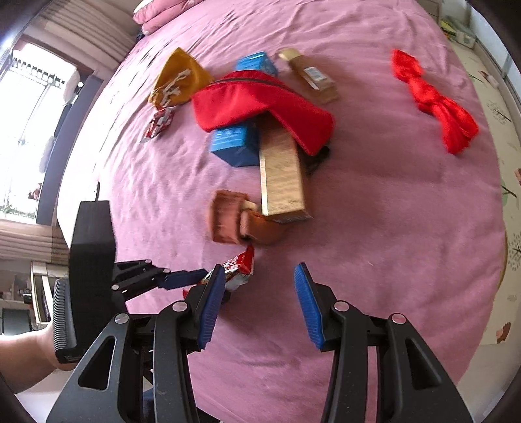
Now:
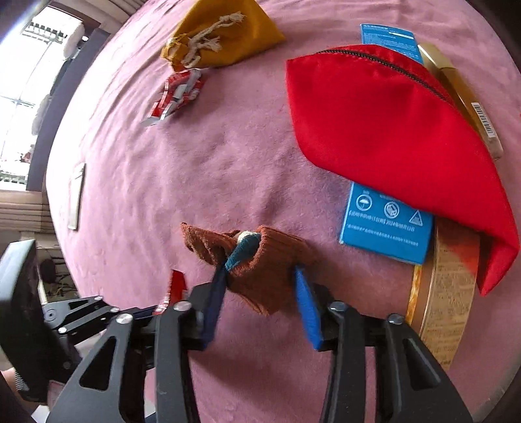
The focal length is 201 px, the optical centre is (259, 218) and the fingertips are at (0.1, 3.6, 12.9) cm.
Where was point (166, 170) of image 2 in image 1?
[154, 163]
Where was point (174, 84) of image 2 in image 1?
[157, 117]
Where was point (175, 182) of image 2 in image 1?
[159, 168]
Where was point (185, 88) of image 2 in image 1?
[163, 119]
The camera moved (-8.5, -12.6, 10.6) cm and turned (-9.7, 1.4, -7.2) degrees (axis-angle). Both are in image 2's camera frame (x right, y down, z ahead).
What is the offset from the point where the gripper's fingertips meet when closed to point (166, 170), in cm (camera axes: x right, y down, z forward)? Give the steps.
Same point in image 1: (154, 163)
Lens distortion: too large to triangulate
Estimated depth ≈ 19.3 cm
Right of the camera ≈ -9.9 cm
Down from the camera ≈ -5.2 cm
Offset = (right, down, depth) − fingertips = (-9.9, -5.2, 19.3) − (0.1, 3.6, 12.9) = (-10.0, -8.8, 6.4) cm
Is that point where the fingertips would close? no
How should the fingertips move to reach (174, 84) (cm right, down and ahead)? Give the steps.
Same point in image 1: (157, 117)
Lens distortion: too large to triangulate
Estimated depth ≈ 17.1 cm
Right of the camera ≈ -9.5 cm
Down from the camera ≈ -14.9 cm
Offset = (right, down, depth) − fingertips = (-9.5, -14.9, 17.1) − (0.1, 3.6, 12.9) = (-9.6, -18.5, 4.2) cm
Is that point where the fingertips would close? no
